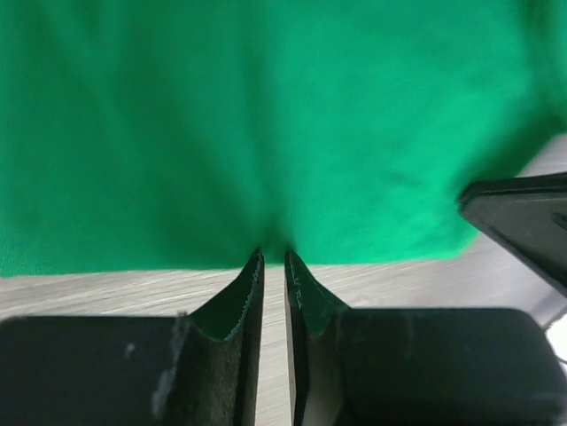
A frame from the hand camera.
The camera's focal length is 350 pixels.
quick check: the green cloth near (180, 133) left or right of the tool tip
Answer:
left
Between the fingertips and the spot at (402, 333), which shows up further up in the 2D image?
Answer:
the fingertips
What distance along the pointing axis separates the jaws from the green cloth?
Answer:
0.7 cm
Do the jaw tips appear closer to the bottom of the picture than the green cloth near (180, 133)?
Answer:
yes
